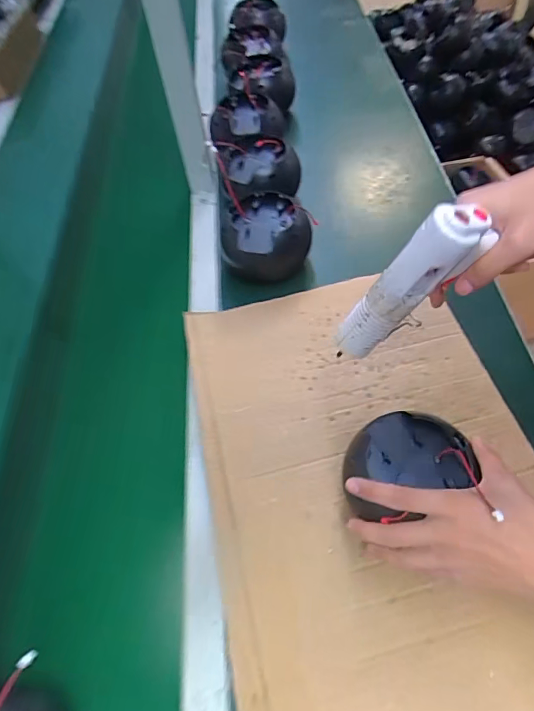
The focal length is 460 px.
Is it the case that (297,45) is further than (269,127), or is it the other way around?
(297,45)

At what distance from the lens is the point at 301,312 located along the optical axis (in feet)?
2.091

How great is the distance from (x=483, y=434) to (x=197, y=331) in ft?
1.243

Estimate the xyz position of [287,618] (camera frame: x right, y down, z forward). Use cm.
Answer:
(2.0, 24.3, 43.6)

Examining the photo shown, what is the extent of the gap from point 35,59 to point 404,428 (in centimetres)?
141.9

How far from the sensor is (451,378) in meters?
0.565

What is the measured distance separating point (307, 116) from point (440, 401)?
701 mm

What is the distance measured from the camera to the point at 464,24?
4.823 ft

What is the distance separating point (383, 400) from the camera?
1.828 feet

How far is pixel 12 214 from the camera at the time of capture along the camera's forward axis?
95.6 centimetres

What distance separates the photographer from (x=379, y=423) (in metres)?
0.465

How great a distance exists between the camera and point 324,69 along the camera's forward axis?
3.420 ft

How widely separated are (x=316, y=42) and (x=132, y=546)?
115.8 centimetres

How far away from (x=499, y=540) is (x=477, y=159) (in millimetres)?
1476

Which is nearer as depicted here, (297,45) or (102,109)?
(102,109)

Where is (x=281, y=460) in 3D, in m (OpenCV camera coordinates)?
(0.017, 0.117, 0.523)

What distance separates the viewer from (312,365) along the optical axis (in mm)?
595

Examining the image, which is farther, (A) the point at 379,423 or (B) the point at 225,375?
(B) the point at 225,375

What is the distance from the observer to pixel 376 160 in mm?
816

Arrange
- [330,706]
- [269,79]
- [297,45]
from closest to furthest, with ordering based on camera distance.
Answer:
1. [330,706]
2. [269,79]
3. [297,45]

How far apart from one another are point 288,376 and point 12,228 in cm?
71.2

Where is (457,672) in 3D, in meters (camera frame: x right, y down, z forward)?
(0.168, 0.279, 0.410)

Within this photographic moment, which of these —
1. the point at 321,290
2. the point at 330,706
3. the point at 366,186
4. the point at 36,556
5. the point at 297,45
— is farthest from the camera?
the point at 297,45
